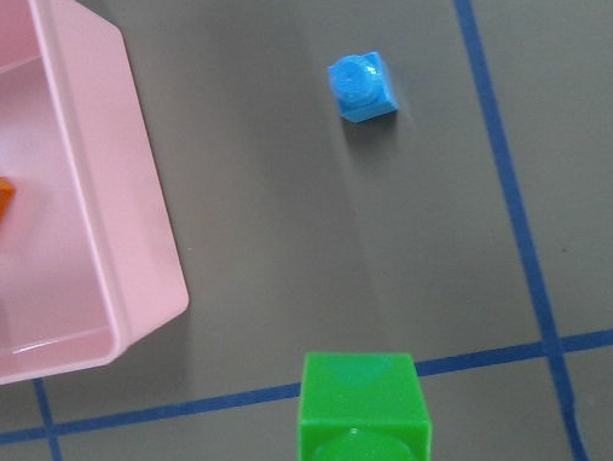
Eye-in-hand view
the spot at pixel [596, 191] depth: 334 millimeters
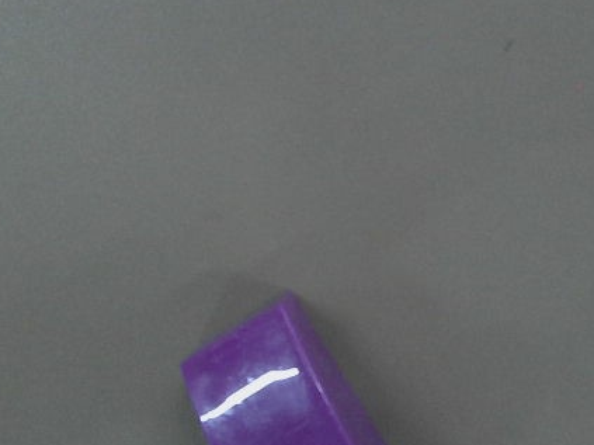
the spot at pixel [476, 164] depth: 170 millimeters
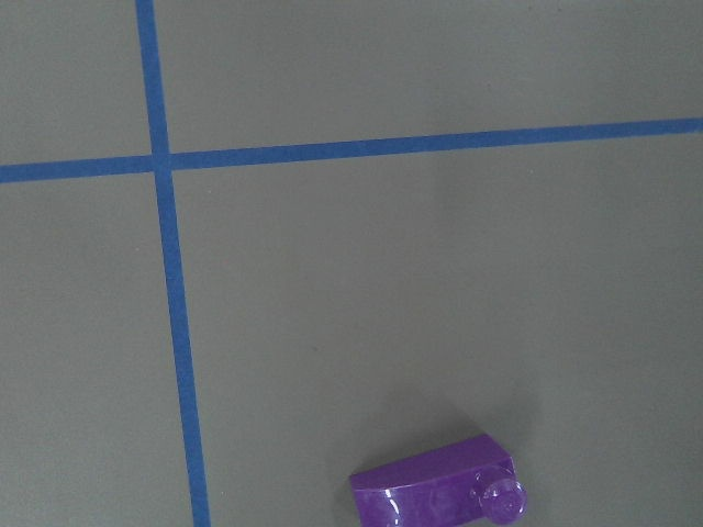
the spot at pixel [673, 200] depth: 340 millimeters
